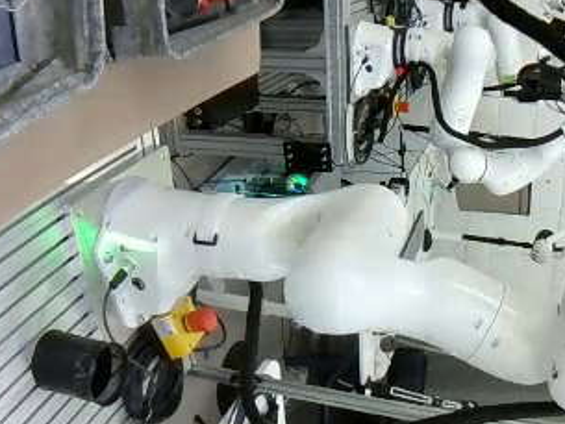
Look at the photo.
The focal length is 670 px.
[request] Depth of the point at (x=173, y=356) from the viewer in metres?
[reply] 1.02 m.
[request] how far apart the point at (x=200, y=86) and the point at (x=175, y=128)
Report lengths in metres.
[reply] 1.44 m.
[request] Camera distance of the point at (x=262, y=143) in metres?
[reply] 2.16 m.
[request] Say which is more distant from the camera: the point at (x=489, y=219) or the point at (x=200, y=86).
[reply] The point at (x=489, y=219).
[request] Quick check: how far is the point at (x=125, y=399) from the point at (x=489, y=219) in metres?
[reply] 2.70 m.
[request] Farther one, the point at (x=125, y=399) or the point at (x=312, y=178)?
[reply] The point at (x=312, y=178).
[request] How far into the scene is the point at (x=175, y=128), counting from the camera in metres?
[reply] 2.27 m.
